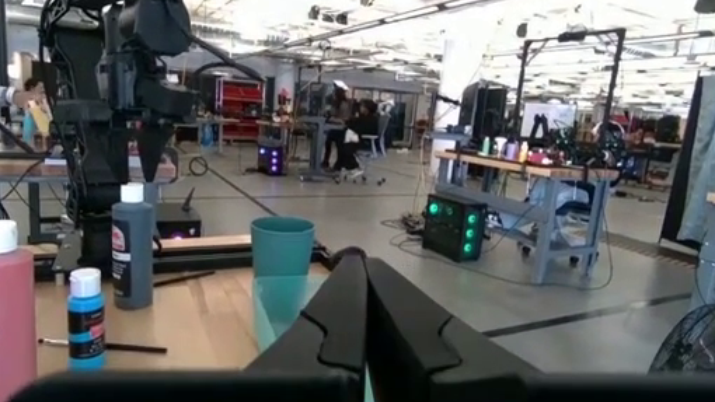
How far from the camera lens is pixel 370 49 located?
5844 mm

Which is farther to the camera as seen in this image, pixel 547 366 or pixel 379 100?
pixel 379 100

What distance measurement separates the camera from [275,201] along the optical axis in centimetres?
499.8

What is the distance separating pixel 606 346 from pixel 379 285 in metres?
2.836

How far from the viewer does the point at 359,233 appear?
4245mm

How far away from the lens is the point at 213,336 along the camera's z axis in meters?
0.528

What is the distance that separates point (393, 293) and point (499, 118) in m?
4.088

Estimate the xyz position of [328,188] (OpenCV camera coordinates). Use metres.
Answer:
(-0.358, -0.154, 5.513)

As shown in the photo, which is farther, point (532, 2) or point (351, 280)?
point (532, 2)

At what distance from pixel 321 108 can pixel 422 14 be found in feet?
5.476

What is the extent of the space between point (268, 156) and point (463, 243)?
10.348 ft

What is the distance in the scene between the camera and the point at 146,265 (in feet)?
1.872

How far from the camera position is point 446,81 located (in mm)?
5681

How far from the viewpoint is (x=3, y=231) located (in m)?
0.343

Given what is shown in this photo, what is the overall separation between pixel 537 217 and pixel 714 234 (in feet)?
3.300

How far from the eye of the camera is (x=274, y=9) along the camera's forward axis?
5584 millimetres

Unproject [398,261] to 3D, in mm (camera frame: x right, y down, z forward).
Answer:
(315, 470, 3596)

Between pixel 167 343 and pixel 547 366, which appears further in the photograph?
pixel 547 366

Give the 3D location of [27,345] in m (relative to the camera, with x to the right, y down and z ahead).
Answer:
(-0.280, 0.123, 0.363)

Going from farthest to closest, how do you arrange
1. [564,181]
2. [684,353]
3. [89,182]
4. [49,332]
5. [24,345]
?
1. [564,181]
2. [684,353]
3. [89,182]
4. [49,332]
5. [24,345]

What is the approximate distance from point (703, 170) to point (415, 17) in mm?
3446

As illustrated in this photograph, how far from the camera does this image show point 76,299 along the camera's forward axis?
420 millimetres

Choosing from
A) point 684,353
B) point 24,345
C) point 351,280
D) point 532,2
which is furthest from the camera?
point 532,2
